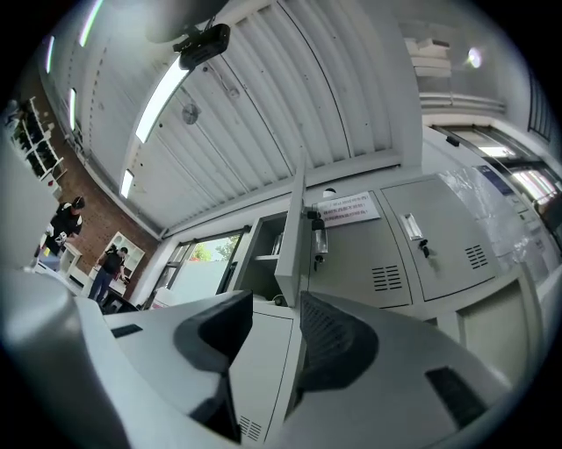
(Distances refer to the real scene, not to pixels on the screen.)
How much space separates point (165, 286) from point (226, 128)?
3.375 meters

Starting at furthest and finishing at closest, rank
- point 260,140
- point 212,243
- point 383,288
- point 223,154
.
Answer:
point 212,243 → point 223,154 → point 260,140 → point 383,288

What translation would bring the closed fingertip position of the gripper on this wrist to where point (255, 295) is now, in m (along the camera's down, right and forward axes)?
(0.252, -0.091, 0.446)

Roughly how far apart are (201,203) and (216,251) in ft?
3.138

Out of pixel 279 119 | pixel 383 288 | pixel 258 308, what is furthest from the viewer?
pixel 279 119

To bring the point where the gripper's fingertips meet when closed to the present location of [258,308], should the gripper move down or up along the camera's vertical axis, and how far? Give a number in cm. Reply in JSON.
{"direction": "down", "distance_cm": 19.8}

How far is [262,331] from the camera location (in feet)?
1.034

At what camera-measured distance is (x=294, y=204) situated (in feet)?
0.743

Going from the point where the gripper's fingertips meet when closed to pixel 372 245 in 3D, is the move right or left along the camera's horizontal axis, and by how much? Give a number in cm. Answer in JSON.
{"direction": "right", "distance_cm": 27.8}

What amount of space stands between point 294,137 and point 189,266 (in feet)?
9.181

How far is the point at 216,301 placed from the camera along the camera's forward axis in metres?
0.073

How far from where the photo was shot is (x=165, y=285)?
2.381m

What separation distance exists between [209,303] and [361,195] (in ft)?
1.859

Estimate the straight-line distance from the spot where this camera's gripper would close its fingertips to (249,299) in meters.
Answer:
0.020

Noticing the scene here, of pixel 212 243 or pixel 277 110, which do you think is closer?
pixel 277 110

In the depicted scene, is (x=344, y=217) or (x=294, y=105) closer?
(x=344, y=217)

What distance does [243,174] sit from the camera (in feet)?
5.665

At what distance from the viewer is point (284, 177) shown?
166.8 cm

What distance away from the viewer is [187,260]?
8.100 ft

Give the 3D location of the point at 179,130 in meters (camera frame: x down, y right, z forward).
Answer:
(-1.271, -1.284, 1.266)

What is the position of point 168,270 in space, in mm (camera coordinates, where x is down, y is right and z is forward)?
(1101, -2769, 2705)

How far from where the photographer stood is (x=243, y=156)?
1.517 m

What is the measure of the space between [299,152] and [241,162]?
28.85 inches

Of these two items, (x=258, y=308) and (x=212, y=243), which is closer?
(x=258, y=308)

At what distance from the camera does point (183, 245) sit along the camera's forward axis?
3110mm

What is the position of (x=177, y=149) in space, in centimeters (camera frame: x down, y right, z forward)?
(-111.9, -143.8, 148.0)

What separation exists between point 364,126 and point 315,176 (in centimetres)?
75.2
